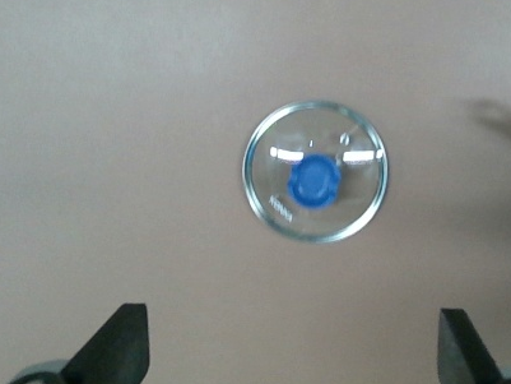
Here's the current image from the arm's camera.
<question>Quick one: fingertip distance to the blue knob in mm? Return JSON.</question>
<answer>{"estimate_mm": 379}</answer>
